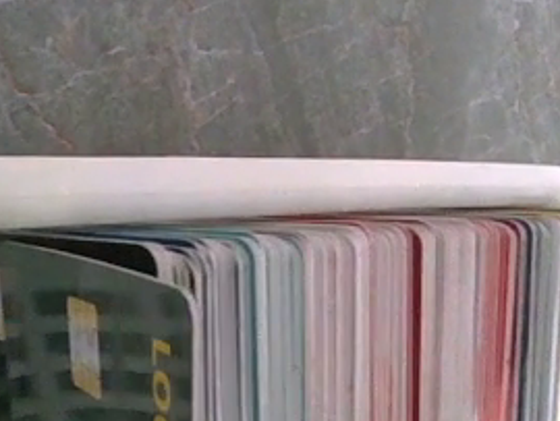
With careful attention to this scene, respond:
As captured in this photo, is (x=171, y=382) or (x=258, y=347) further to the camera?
(x=258, y=347)

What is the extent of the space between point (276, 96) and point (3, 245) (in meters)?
0.09

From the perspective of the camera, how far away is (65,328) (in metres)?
0.09

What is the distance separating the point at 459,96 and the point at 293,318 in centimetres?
13.6

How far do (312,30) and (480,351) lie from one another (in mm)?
84

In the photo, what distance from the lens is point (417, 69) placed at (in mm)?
217

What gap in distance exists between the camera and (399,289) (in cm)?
12.5

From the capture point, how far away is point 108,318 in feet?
0.28

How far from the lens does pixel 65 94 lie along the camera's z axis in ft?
0.48

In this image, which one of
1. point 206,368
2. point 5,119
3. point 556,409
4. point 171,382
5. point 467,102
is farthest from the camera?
point 467,102

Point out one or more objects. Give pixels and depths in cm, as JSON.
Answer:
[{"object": "dark plastic VIP credit card", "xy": [57, 411], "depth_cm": 9.6}]

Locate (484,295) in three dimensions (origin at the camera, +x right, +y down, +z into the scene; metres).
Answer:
(0.034, 0.015, 0.142)

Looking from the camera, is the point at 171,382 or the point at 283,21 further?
the point at 283,21

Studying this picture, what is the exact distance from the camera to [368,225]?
129 mm

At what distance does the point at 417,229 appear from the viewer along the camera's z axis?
0.426ft

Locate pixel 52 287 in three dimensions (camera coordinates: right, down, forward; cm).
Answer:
(-2.7, 0.9, 9.4)

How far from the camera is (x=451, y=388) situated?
0.452ft

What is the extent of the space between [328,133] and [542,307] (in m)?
0.07
